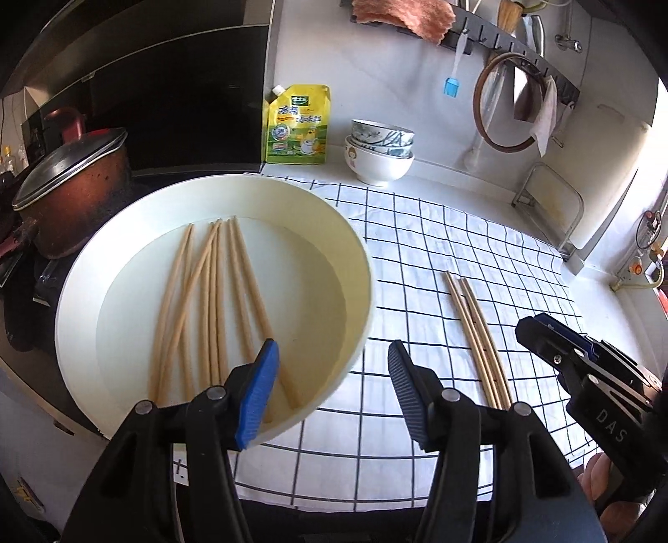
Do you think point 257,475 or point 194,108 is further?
point 194,108

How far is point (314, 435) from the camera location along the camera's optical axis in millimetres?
175

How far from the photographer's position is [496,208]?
525 mm

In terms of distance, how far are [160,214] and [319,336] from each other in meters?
0.23

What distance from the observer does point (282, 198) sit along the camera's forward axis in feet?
0.90

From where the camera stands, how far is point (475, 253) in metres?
0.37

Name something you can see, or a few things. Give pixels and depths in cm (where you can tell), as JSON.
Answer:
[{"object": "white checked cloth", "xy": [439, 250], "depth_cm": 35.9}, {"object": "yellow pouch", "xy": [299, 125], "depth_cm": 44.3}, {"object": "round white basin", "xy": [358, 267], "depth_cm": 21.5}, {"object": "lidded red pot", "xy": [75, 183]}, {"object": "blue brush", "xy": [451, 85], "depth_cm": 33.6}]

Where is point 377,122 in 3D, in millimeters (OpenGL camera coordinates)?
(92, 330, -458)

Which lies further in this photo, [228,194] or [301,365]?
[228,194]

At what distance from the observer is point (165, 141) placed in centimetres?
38.2

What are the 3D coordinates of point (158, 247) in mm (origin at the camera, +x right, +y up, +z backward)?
(-207, 38, -249)

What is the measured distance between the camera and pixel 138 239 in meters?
0.23

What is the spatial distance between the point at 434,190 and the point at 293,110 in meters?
0.34

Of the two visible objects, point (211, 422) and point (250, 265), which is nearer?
point (211, 422)

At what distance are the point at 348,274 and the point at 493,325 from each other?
0.670 ft

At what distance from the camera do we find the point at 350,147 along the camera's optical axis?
16.15 inches

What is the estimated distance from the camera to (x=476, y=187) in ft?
1.80

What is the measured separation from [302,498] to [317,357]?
0.12 metres
